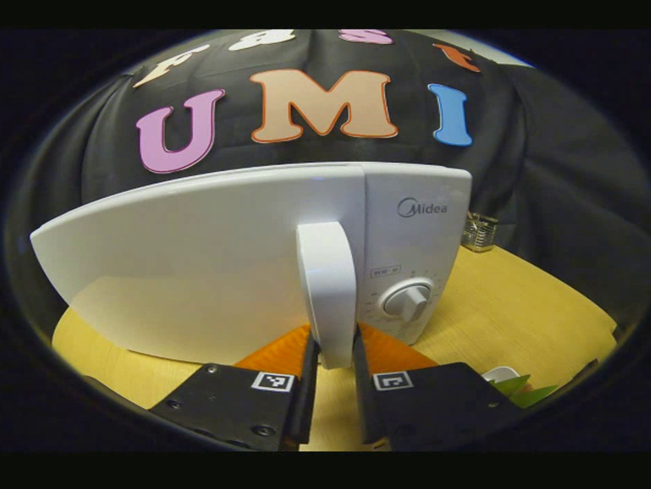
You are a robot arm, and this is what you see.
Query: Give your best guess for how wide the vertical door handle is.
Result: ~2.3 centimeters
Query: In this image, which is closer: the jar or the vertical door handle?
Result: the vertical door handle
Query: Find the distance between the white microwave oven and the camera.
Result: ~11.6 centimeters
